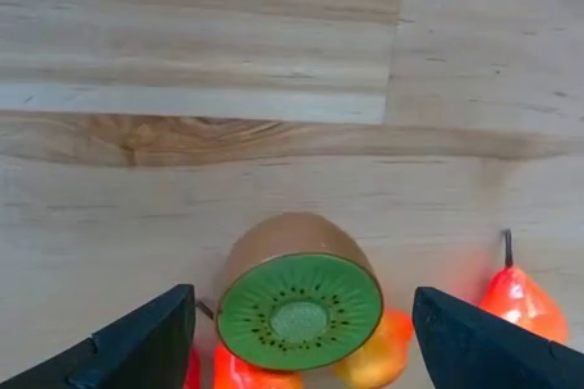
to reach the halved kiwi the gripper should move how much each direction in its frame
Measure in centimeters.
left: 0.0 cm, down: 0.3 cm, forward: 0.4 cm
